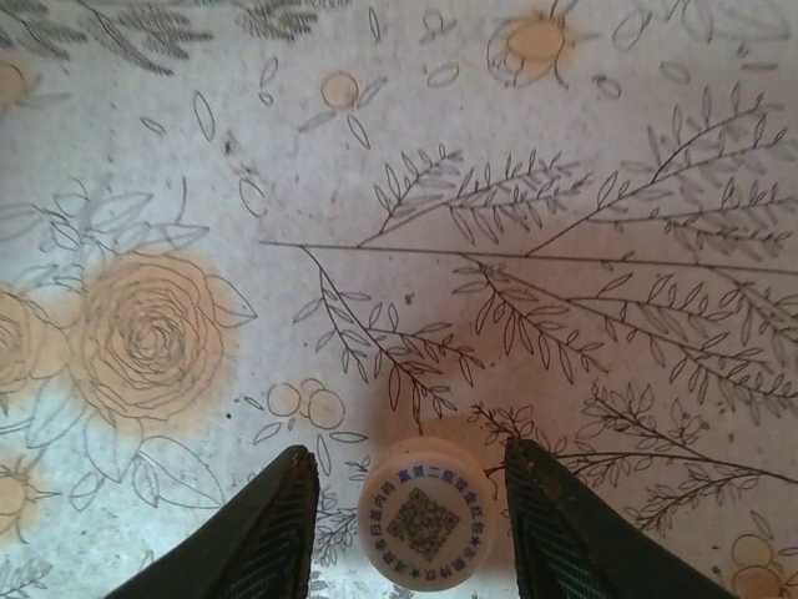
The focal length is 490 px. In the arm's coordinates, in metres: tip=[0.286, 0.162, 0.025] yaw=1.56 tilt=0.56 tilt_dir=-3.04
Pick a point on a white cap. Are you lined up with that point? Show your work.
White cap: at (428, 506)
Going straight down, the gripper lands at: (411, 465)
Error right in the image ~ 0.003 m
Error up in the image ~ -0.008 m
Image right, in the arm's axes = (cos(yaw), sin(yaw)) = (cos(1.56), sin(1.56)) = (0.011, 1.000)
Image up, in the arm's axes = (-sin(yaw), cos(yaw)) = (-1.000, 0.011)
Move = error right * image right + error up * image up = 0.003 * (0.011, 1.000) + (-0.008) * (-1.000, 0.011) = (0.008, 0.003) m
Goal = tip + move = (0.286, 0.162) + (0.008, 0.003) = (0.294, 0.165) m
Length of the move = sqrt(0.008**2 + 0.003**2) = 0.009 m
Lined up (within 0.02 m)? 0.009 < 0.02, so yes
